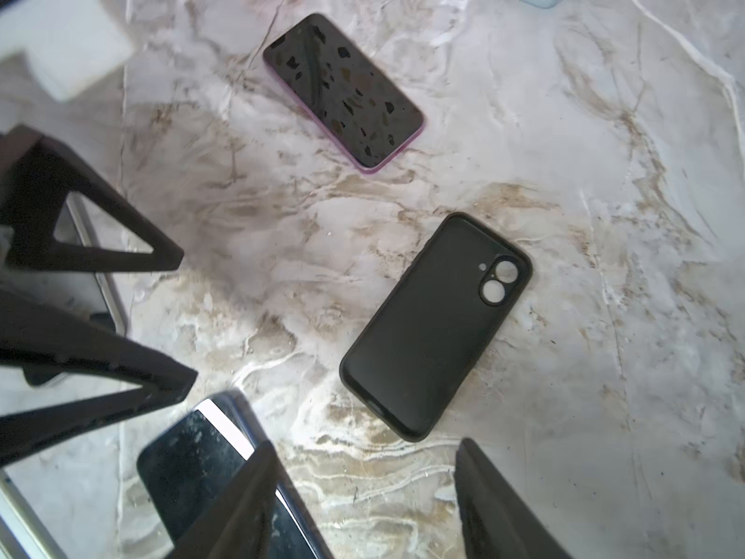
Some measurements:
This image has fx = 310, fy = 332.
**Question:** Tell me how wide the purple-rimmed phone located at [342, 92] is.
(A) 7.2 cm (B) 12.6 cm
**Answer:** A

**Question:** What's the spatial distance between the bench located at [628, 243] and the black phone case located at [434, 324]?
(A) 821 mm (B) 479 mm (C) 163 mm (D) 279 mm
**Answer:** C

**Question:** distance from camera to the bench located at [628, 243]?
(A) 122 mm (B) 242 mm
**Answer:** B

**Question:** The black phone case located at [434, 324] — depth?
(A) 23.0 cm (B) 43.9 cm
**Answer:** A

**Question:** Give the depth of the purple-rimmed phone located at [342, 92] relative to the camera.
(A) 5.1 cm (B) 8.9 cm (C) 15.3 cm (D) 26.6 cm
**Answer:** D

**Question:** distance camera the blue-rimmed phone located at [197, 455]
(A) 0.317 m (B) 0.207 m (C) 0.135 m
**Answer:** B

